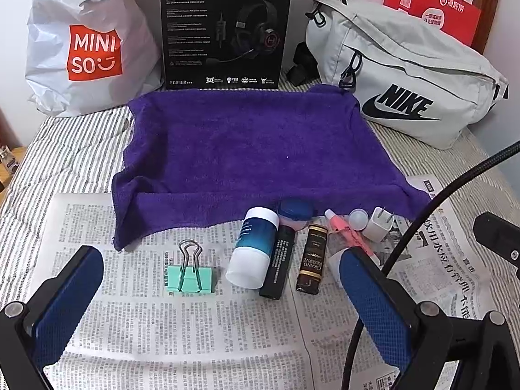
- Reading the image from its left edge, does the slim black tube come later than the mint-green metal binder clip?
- Yes.
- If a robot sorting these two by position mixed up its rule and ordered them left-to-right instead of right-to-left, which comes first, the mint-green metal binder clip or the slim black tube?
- The mint-green metal binder clip.
